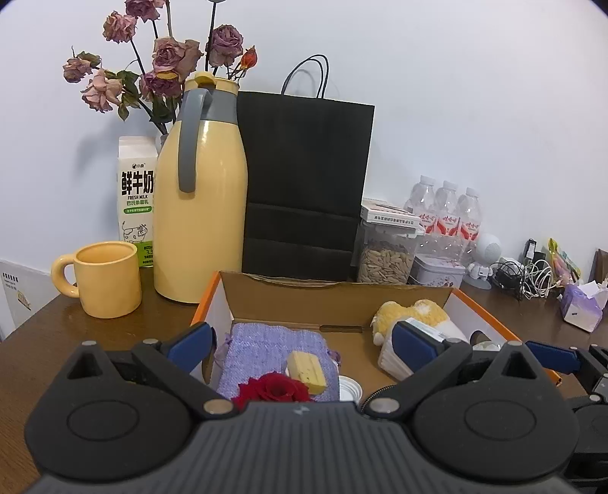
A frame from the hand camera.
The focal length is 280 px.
What's the distance to the cheese wedge at [306, 371] from the camera position? Answer in metres. No need to be exact. -> 0.18 m
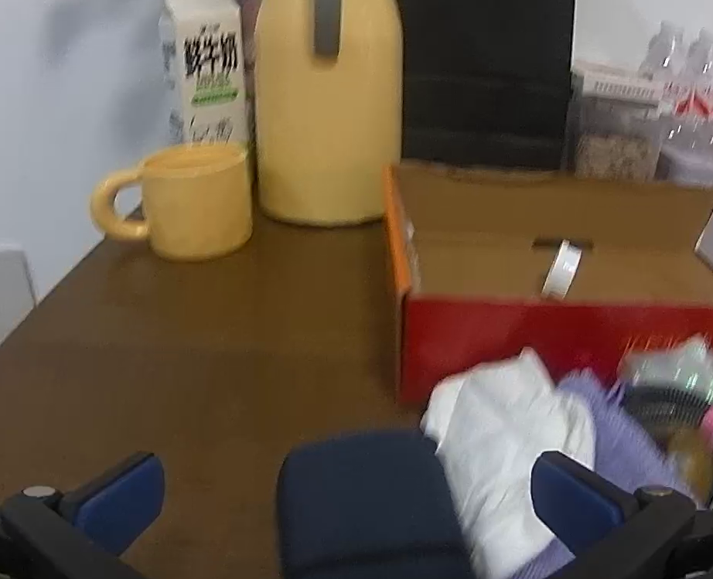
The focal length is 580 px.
What's the distance to the dark navy soft pouch at [372, 521] from the camera position? Answer in metres. No need to be exact. -> 0.20 m
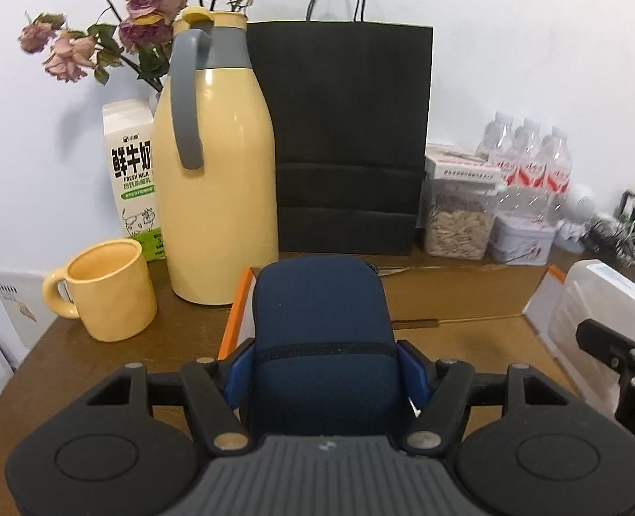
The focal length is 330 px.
What's the distance to pixel [194, 502] from the camera position? Answer in metres. No need to be exact. -> 0.04 m
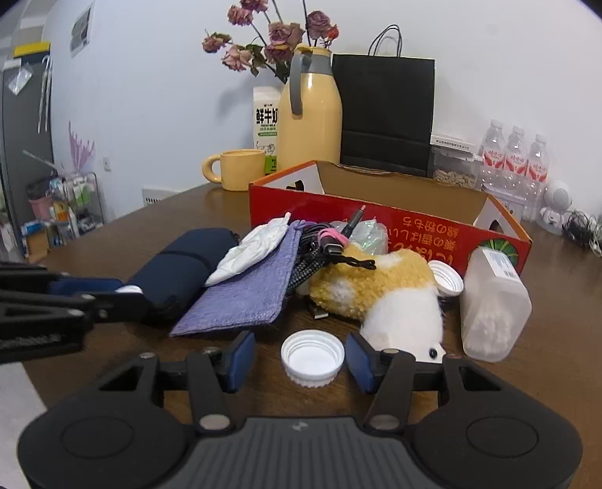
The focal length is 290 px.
What's the distance to pixel [443, 230] from the camera position? Answer in metres. No need to be exact. -> 0.26 m
